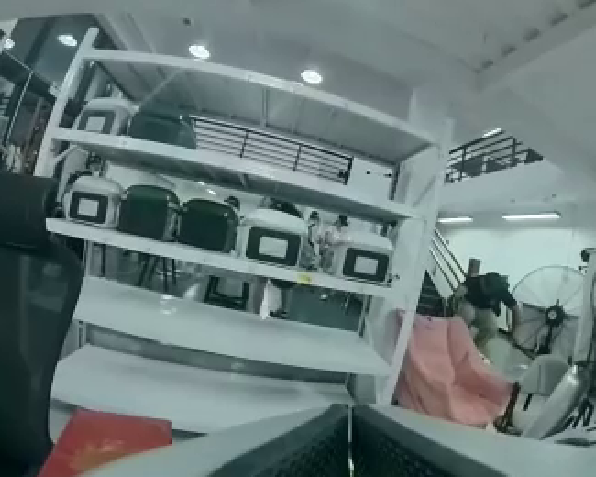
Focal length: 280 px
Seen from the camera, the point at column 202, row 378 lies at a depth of 5.5 ft.
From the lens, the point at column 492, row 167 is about 14.8 ft away.
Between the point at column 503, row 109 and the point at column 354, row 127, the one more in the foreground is the point at column 354, row 127.
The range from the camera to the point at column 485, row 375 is 4.5 ft.
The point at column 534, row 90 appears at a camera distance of 5.7 ft.
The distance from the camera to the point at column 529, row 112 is 6.4 ft.
